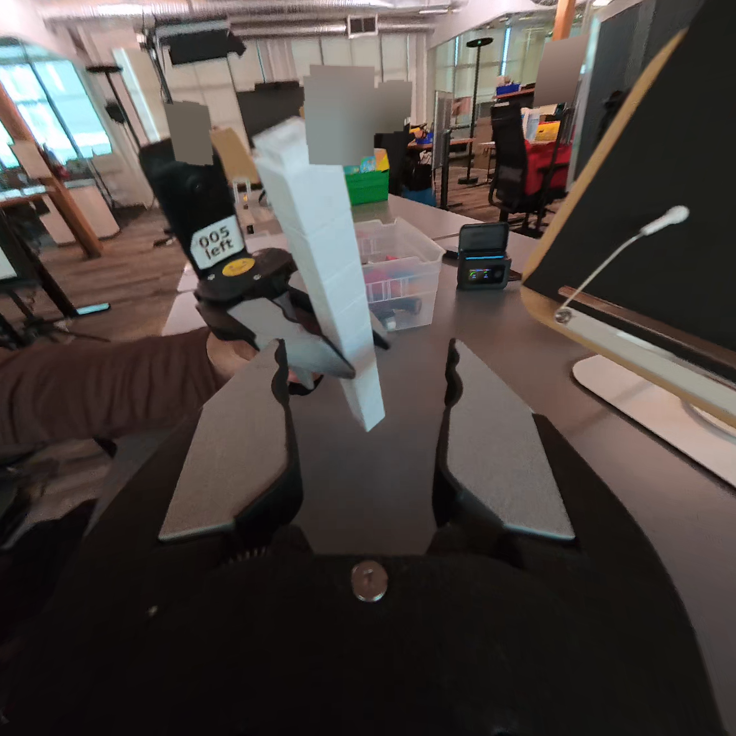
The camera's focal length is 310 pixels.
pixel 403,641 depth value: 43 mm.
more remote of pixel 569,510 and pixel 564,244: Pixel 564,244.
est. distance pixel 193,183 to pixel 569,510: 245 mm.
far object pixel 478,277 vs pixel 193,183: Pixel 478,277.
